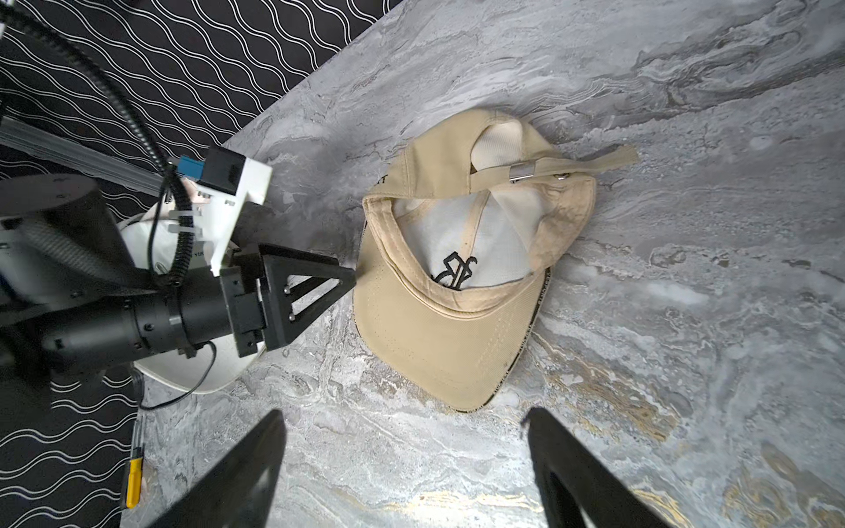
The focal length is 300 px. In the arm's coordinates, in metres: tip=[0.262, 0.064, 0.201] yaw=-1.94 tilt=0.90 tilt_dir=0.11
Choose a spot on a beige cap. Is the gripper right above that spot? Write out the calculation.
Beige cap: pixel (479, 206)
Where the gripper would land: (524, 384)
Offset right in the picture ≈ -0.025 m
Offset up in the picture ≈ 0.163 m
Picture right, in the arm's axes = (cos(yaw), sin(yaw)) = (cos(-1.94), sin(-1.94)) = (-0.361, -0.933)
Picture up, in the arm's axes = (-sin(yaw), cos(yaw)) = (0.933, -0.361)
Move = offset right * picture right + offset up * picture up = -0.025 * (-0.361, -0.933) + 0.163 * (0.933, -0.361) = (0.161, -0.036) m
Goal = tip + move = (0.262, 0.064) + (0.161, -0.036) = (0.423, 0.028) m
Distance to move = sqrt(0.161^2 + (-0.036)^2) = 0.165 m
Lined up (within 0.02 m)? 0.165 >= 0.02, so no
